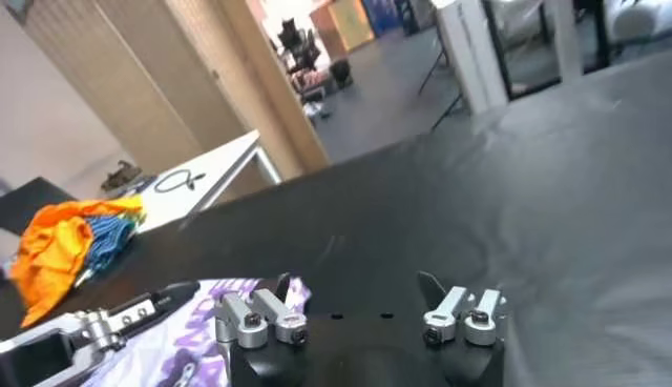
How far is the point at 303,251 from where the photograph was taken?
48.0cm

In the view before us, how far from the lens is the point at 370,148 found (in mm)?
2820

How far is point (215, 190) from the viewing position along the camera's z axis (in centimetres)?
108.6

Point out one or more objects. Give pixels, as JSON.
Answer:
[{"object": "shirt", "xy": [188, 352]}]

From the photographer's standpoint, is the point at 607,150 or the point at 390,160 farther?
the point at 390,160

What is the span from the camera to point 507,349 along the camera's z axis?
24.7cm

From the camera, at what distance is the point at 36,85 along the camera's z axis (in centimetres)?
315.2

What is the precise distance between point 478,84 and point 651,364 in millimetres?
1131

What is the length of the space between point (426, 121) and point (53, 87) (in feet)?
11.479

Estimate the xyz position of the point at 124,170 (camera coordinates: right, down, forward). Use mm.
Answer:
(-2122, -283, 3406)

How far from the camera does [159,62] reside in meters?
2.060

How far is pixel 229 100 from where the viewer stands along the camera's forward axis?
2038 millimetres

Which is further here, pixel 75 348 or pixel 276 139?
pixel 276 139

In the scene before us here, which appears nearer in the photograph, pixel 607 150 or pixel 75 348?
pixel 75 348

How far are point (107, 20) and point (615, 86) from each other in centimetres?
245.3

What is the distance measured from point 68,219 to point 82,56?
1.759 meters

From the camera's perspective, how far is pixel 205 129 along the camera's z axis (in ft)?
7.449

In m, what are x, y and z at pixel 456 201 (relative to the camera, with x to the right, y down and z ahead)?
(0.140, 0.002, 0.411)
